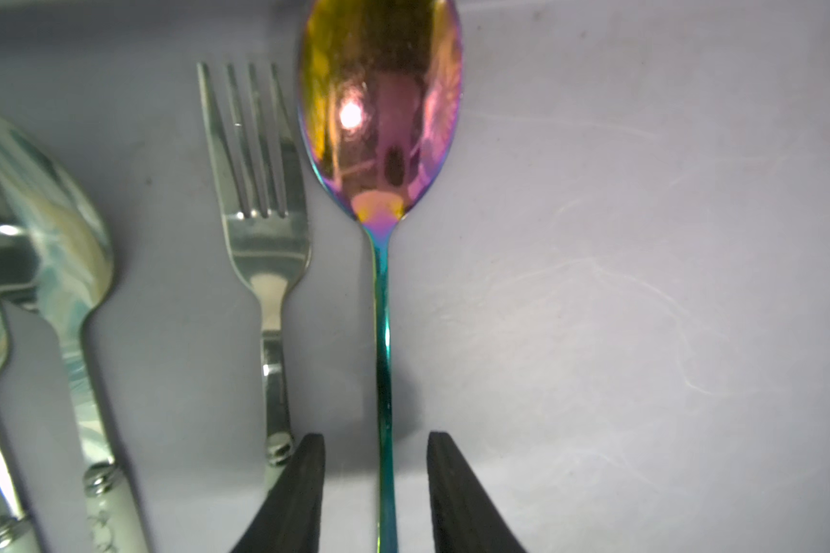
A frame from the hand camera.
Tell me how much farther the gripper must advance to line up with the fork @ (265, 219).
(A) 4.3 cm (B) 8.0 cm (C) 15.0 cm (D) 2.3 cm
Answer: (D) 2.3 cm
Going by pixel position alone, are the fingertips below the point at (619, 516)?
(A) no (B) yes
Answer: (A) no
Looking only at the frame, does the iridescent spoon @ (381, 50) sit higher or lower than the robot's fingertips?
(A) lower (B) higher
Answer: (B) higher
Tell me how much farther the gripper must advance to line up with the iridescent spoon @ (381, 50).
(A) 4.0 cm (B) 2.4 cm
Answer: (B) 2.4 cm
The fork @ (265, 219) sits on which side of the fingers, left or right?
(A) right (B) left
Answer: (B) left
